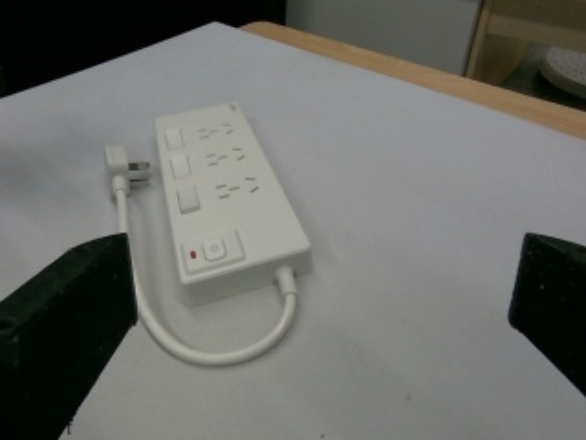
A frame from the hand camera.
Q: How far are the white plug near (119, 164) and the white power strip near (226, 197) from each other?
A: Roughly 3.8in.
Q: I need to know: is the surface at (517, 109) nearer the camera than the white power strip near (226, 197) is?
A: nope
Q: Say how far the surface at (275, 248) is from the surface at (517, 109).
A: It comes to 13.8in.
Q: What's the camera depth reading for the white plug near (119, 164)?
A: The camera is 12.5in from the white plug near (119, 164).
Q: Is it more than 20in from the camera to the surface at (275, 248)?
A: nope
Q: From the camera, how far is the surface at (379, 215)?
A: Estimated at 12.1in.
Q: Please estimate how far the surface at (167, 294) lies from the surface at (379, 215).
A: Roughly 6.5in in a straight line.
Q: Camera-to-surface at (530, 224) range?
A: It's roughly 11.6in from the lens.
